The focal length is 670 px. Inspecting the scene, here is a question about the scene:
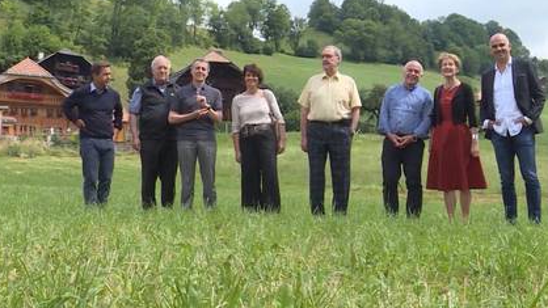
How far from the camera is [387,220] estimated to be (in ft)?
20.5

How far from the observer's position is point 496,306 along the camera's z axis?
8.16ft

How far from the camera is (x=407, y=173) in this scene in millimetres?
8042

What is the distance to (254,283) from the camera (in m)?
2.78

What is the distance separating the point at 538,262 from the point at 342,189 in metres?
4.46

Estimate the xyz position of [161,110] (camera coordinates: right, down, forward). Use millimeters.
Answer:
(-1411, -547, 8413)

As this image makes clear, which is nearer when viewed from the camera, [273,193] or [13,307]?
[13,307]

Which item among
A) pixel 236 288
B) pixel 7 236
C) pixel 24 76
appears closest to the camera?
pixel 236 288

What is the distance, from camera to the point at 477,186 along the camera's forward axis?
7.75 m

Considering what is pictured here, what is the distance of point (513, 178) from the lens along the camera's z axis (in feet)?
24.2

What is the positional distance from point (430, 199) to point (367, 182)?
1061 centimetres

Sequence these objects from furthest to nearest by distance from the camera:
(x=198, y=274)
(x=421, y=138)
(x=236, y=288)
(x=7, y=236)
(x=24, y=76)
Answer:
(x=24, y=76) → (x=421, y=138) → (x=7, y=236) → (x=198, y=274) → (x=236, y=288)

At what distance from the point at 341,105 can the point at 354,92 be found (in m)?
0.30

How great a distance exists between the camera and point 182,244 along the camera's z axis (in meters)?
3.75

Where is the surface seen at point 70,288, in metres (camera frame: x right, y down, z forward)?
(-0.74, 0.49, 2.47)

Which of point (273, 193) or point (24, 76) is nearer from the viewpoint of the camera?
point (273, 193)

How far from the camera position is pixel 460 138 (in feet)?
25.4

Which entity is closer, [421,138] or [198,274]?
[198,274]

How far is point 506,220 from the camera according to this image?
6.95 meters

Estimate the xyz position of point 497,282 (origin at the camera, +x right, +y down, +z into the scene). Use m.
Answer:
(1.09, 0.63, 3.28)

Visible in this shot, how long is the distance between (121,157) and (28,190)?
34907mm

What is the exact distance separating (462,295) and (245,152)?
5.65m

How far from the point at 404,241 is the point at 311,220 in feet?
5.70
